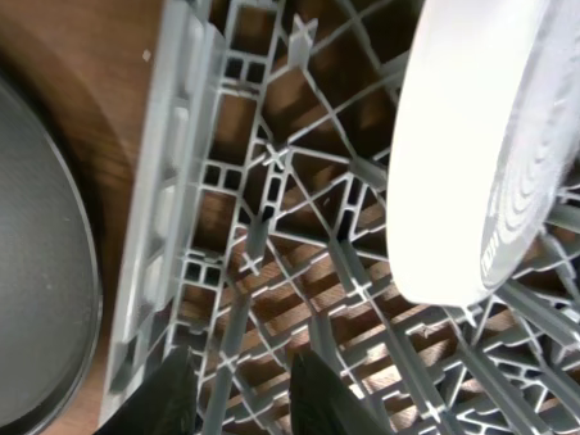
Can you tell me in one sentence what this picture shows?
A white plate stands in a grey plastic dish rack on a brown wooden surface, with part of a round grey object at the left and dark gripper fingers at the bottom edge.

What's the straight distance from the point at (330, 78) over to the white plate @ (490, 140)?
16.3 cm

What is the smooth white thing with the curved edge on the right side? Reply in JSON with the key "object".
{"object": "white plate"}

